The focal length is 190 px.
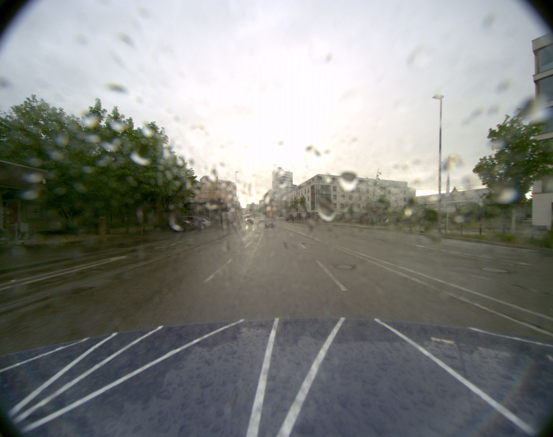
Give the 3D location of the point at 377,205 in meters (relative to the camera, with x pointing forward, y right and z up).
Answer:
(40.10, 20.74, 3.13)

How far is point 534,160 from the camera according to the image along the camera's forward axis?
9264 millimetres

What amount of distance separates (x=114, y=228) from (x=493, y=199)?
194 feet

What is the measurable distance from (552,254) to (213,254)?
13.8m

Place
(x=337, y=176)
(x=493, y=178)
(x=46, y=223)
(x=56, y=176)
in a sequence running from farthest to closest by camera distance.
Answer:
1. (x=337, y=176)
2. (x=46, y=223)
3. (x=56, y=176)
4. (x=493, y=178)

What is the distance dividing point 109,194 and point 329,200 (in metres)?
62.4

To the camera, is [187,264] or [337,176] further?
[337,176]

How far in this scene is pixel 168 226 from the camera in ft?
73.9

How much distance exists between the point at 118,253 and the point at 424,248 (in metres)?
15.7

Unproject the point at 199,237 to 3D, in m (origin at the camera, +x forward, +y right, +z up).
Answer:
(17.28, -6.95, -1.52)

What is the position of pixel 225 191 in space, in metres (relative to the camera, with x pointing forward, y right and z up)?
(50.71, -13.64, 7.64)

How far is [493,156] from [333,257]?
34.1 ft

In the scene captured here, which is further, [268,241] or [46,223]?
[46,223]

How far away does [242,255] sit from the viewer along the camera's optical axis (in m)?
9.24

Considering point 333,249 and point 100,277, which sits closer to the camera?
point 100,277

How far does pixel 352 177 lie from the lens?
2887 inches

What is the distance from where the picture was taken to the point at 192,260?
829 cm

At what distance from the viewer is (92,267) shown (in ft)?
23.4

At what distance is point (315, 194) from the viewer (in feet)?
218

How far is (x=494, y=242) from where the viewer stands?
33.3 feet

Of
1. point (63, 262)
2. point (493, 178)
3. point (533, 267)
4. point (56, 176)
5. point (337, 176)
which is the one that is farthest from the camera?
point (337, 176)

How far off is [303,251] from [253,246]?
131 inches

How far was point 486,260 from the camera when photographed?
7020 mm
